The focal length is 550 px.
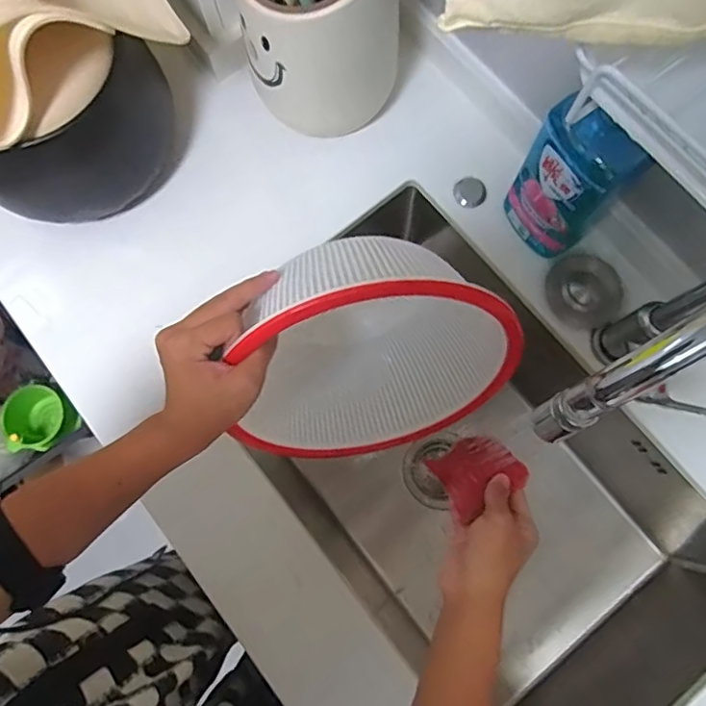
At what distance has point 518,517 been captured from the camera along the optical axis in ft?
1.58

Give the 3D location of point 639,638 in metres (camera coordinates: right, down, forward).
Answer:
(0.362, 0.361, 0.698)

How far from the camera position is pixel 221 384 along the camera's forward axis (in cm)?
39.0

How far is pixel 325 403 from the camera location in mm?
592

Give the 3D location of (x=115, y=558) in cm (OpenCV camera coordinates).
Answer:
(-34.1, 29.5, 79.1)

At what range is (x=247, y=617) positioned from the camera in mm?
576

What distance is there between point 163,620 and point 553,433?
0.46 metres

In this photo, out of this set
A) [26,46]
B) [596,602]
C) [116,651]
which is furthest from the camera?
[596,602]

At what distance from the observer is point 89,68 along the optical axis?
1.643 feet

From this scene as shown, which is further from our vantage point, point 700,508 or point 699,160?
point 700,508

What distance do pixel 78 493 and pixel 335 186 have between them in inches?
19.67

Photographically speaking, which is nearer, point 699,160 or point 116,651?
point 699,160

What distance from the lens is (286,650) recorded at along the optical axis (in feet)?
1.86

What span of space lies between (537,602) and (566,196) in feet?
1.87

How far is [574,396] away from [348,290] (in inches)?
6.23

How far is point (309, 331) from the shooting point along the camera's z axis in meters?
0.56

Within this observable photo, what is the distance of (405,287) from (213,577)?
392 mm

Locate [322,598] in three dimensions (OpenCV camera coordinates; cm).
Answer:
(-3.2, 26.1, 58.5)

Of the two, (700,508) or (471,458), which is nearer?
(471,458)

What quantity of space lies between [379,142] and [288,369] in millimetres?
330

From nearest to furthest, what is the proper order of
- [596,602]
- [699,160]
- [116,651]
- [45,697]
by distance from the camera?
1. [699,160]
2. [45,697]
3. [116,651]
4. [596,602]

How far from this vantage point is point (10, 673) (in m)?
0.44

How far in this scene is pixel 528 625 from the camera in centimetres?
77.0
